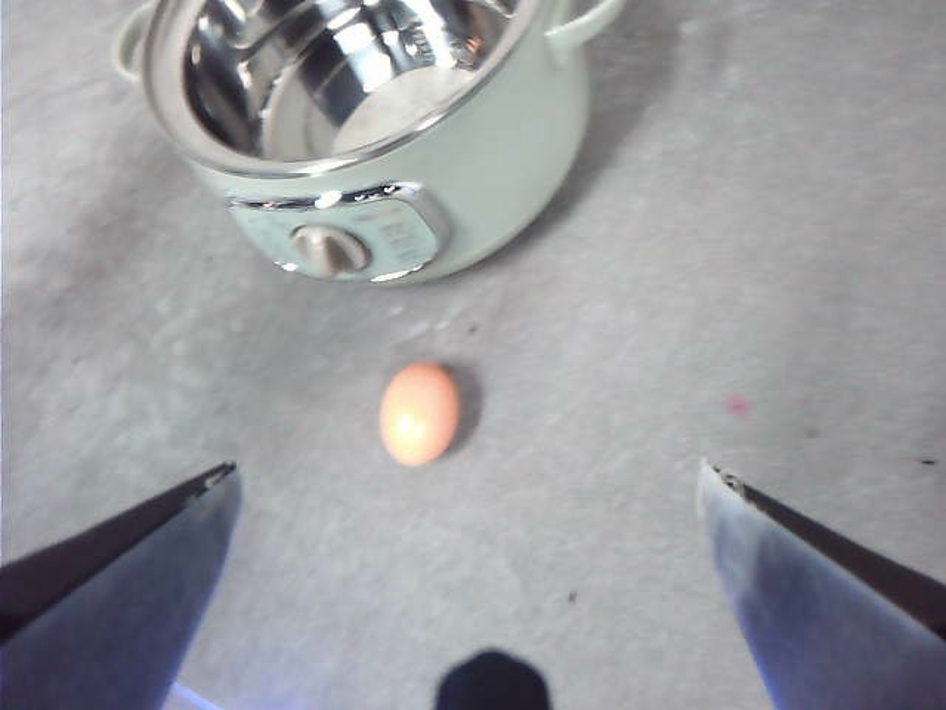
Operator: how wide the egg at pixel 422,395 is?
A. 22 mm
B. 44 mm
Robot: B. 44 mm
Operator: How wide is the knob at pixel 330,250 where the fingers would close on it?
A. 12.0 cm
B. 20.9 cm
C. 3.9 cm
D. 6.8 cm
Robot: C. 3.9 cm
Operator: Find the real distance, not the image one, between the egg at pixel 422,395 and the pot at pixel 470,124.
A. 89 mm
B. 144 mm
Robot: B. 144 mm
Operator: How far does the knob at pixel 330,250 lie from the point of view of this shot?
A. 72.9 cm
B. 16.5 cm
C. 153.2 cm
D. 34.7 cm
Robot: D. 34.7 cm
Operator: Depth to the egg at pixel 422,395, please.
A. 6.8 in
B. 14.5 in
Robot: B. 14.5 in
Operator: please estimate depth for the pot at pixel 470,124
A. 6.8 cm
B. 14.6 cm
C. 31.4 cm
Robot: C. 31.4 cm
